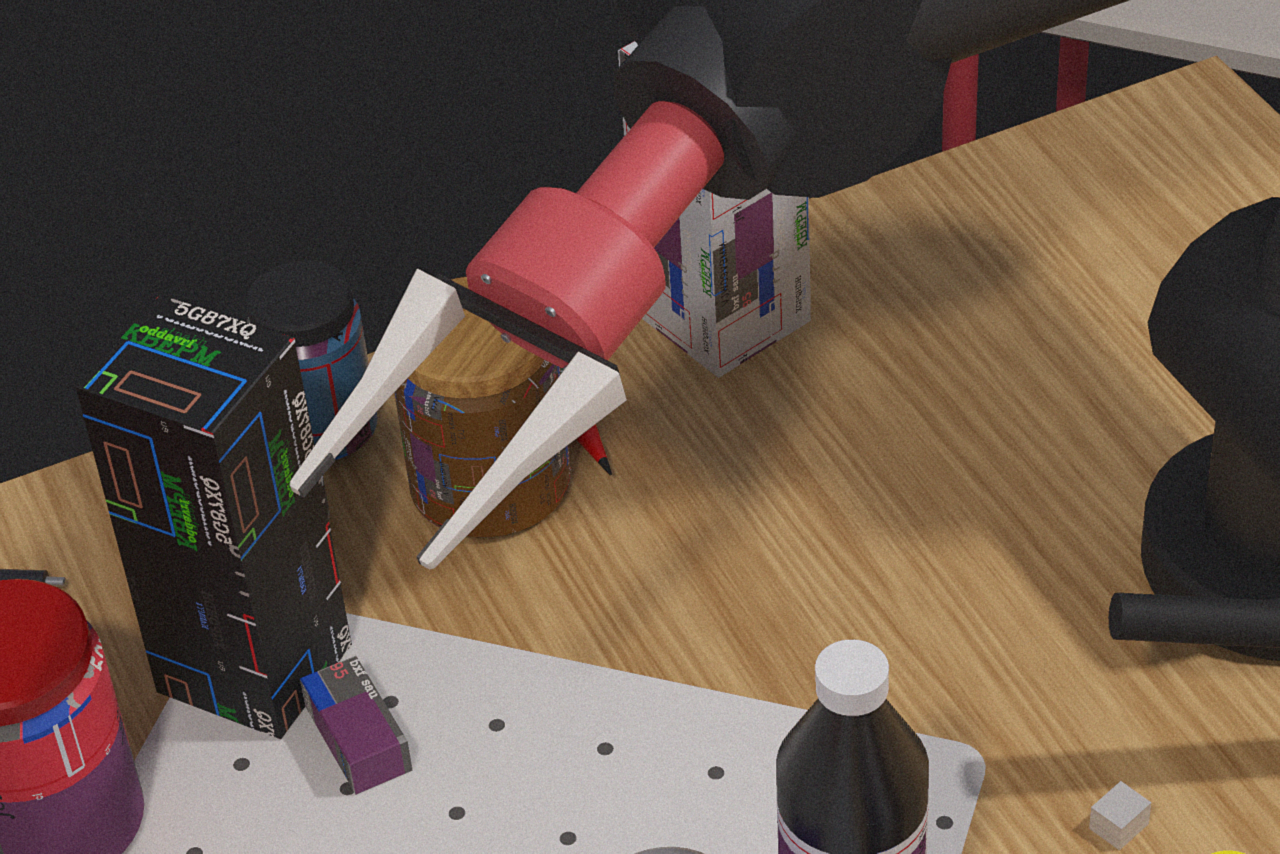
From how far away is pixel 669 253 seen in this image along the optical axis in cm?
157.9

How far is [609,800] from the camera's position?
4.581 feet

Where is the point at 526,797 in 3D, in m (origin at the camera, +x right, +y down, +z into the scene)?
(-0.056, 0.182, 1.400)

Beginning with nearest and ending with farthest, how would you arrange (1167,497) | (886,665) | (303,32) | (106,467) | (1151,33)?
1. (886,665)
2. (106,467)
3. (1167,497)
4. (1151,33)
5. (303,32)

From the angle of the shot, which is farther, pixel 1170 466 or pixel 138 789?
pixel 1170 466

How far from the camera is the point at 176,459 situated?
1310mm

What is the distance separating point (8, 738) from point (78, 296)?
5.039 feet

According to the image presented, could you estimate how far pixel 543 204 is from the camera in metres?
1.20

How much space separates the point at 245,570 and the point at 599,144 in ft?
5.26

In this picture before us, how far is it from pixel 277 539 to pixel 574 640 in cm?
18.3

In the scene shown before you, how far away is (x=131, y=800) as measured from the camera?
1.38 m

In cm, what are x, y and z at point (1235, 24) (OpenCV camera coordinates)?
(46.6, -31.5, 223.8)

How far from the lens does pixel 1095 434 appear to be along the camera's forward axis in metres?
1.56

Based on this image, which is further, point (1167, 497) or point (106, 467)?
point (1167, 497)

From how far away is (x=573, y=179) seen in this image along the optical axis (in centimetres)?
286.9

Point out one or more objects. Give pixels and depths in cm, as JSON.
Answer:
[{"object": "bottle", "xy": [852, 765], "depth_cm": 118.5}]

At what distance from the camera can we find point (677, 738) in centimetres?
142.2

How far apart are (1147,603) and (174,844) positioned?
1.582 feet
